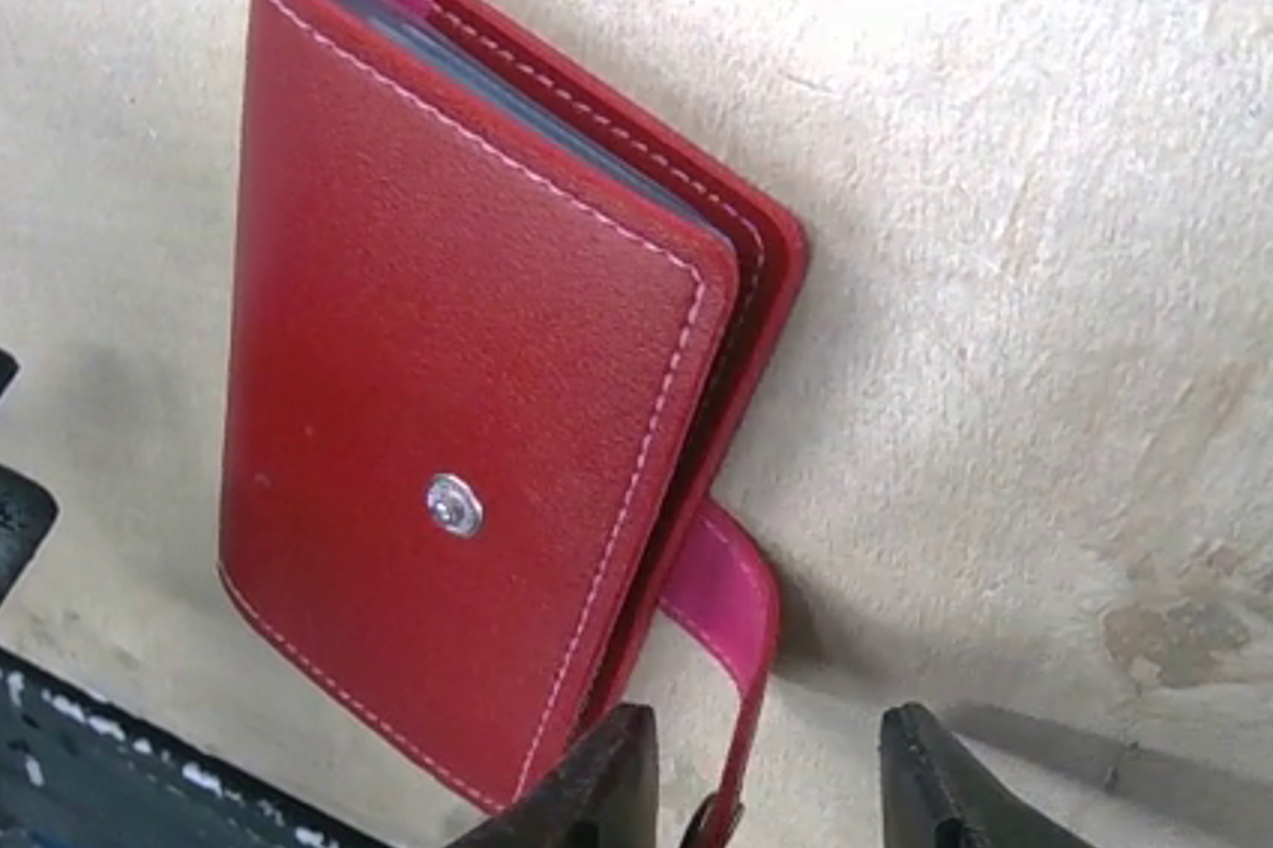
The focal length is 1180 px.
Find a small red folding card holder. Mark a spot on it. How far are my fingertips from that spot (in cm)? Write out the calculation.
Where the fingertips would meet: at (768, 728), depth ≈ 15.0 cm
Small red folding card holder: at (507, 301), depth ≈ 13.3 cm
Ahead = object depth - fingertip depth = 13.3 - 15.0 = -1.7 cm
Right of the fingertips ≈ -2.9 cm
Down from the fingertips ≈ -5.0 cm
Total distance = sqrt(ahead^2 + right^2 + down^2) = sqrt((-1.7)^2 + (-2.9)^2 + (-5.0)^2) = 6.0 cm
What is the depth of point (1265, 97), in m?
0.104
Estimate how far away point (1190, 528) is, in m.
0.126
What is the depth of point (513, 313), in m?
0.133
